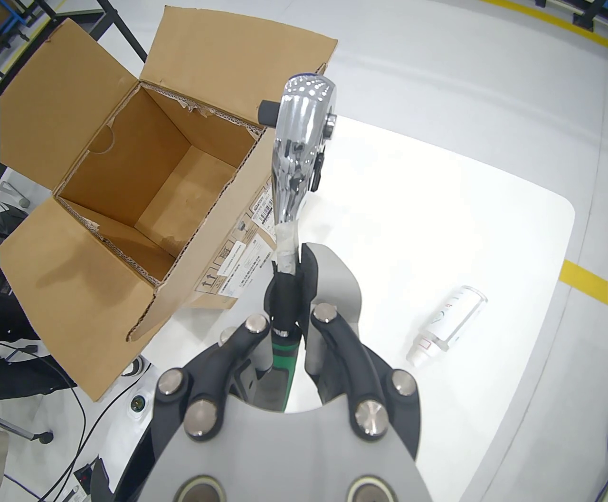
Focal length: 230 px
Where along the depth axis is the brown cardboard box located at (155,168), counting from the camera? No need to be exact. 46cm.
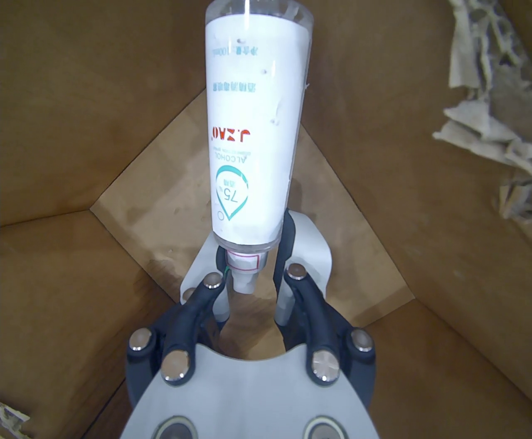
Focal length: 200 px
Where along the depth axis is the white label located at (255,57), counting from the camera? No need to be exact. 6cm.
